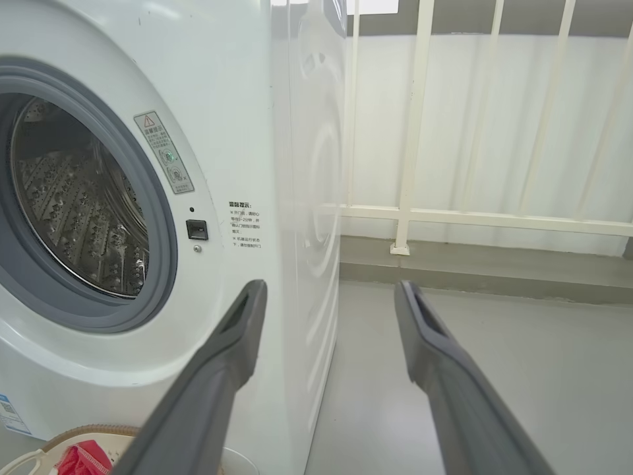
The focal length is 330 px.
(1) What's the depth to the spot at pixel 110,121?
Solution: Around 31.5 centimeters
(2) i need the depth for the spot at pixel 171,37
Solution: Around 25.8 centimeters
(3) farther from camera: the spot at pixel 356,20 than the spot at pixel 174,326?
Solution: Yes
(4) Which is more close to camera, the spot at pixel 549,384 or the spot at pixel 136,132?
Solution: The spot at pixel 136,132
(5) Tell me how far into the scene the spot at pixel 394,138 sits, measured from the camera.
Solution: Around 108.0 centimeters
